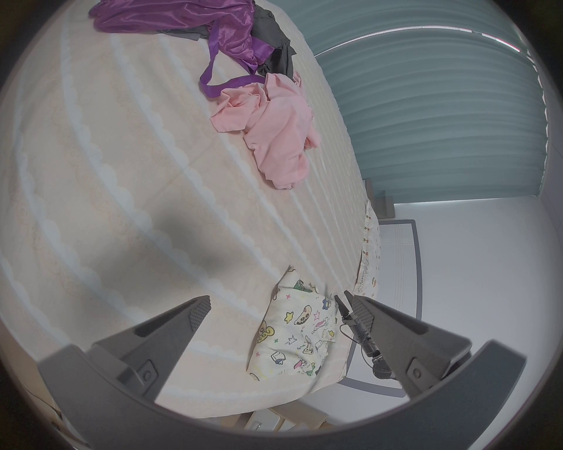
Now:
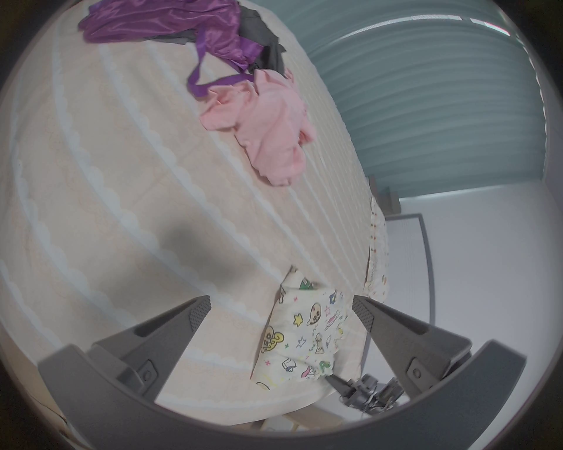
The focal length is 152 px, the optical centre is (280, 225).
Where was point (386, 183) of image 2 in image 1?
[382, 187]
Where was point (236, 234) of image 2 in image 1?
[242, 235]
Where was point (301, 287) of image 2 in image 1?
[295, 287]
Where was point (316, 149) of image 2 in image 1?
[318, 152]
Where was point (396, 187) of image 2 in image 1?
[391, 192]
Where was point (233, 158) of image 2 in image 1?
[241, 161]
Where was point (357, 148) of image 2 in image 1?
[356, 151]
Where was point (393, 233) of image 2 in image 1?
[386, 237]
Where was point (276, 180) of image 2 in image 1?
[281, 184]
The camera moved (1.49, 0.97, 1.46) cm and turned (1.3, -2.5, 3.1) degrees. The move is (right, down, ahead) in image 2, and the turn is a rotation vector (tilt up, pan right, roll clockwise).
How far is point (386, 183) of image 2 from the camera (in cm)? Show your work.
Same point in image 1: (382, 187)
Lens distortion: too large to triangulate
Depth ~ 142.1 cm
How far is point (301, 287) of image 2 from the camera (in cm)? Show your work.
Same point in image 1: (295, 287)
Lens distortion: small
Corrected for the turn = (295, 287) rotated by (-1.3, 2.5, -3.1) degrees = (305, 290)
Disparity in x = 305 - 301 = 4 px, too small to triangulate
Depth ~ 26.0 cm
